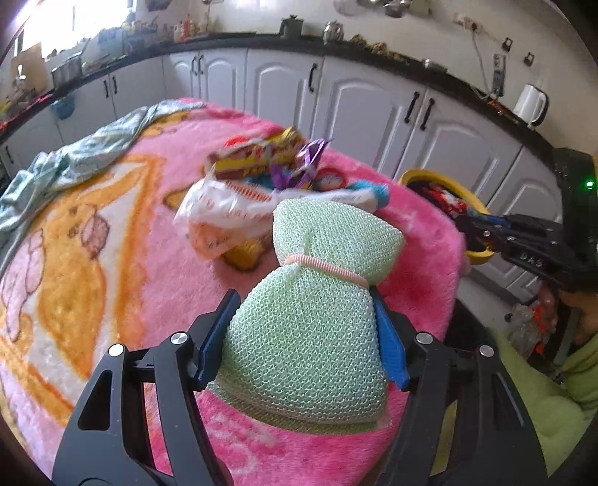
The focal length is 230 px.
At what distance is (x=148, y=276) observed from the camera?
0.187m

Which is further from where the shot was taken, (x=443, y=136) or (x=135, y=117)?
(x=443, y=136)

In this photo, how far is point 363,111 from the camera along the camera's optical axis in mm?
743

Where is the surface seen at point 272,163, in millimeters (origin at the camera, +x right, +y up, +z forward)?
(-28, 78, 235)

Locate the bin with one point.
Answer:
(441, 183)

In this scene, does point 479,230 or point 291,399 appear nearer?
point 291,399

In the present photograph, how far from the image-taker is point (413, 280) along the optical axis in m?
0.221

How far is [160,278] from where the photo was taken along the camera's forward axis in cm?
18.9

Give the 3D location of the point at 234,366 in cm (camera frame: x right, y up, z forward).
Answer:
(-2.5, -5.0, 7.6)

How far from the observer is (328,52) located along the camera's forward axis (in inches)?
24.95

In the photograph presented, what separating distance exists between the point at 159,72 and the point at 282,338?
1.814m

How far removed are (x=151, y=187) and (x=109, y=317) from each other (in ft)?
0.617

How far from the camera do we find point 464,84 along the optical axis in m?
0.740

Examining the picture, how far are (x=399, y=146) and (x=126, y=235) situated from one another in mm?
860

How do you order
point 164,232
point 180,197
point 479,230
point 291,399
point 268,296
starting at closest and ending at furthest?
point 291,399
point 268,296
point 479,230
point 164,232
point 180,197

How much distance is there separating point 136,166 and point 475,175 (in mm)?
972

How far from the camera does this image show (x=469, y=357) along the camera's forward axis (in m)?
0.061

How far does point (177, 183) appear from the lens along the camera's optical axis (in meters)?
0.279

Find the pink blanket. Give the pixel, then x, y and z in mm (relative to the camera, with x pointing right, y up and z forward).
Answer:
(150, 262), at (-151, -25, 198)
